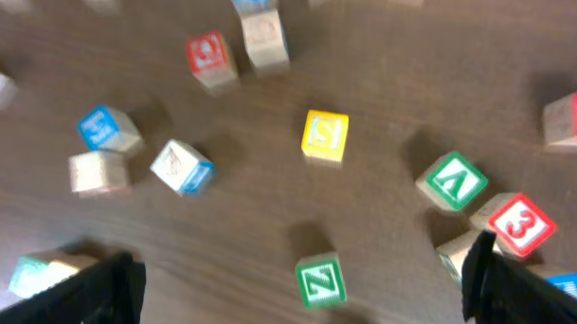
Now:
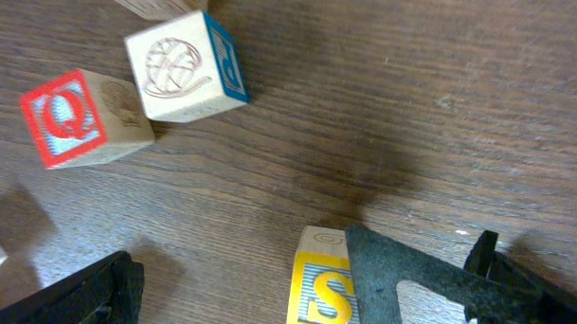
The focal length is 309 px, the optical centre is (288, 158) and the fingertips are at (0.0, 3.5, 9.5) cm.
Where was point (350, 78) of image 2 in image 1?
[339, 50]
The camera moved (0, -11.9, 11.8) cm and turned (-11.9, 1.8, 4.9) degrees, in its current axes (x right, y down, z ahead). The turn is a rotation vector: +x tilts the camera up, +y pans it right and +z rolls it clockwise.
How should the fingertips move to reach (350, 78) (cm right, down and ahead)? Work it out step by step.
Match in image 1: (339, 50)
Lens distortion: small
Corrected for the turn = (339, 50) rotated by (11.9, -1.8, -4.9) degrees = (321, -32)
Shift in y = -32 - 78 = -110 px
Pixels from centre = -32 - 158 = -190 px
Depth = (focal length × move down - pixels from centre × move ahead) / shift = (309 × (-11.9) - (-190) × 11.8) / (-110) = (-3677.1 - (-2242)) / (-110) = -1435.1 / (-110) = 13.0 cm
Right of the camera = (x - centre x) × depth / focal length = (350 - 288) × 13.0 / 309 = 2.6 cm
Down from the camera = (y - centre y) × depth / focal length = (78 - 158) × 13.0 / 309 = -3.4 cm
From the fingertips = (right, down, depth) - fingertips = (2.6, -3.4, 13.0) - (0.0, 3.5, 9.5) = (2.6, -6.9, 3.5) cm
Is that point where the fingertips would close? no
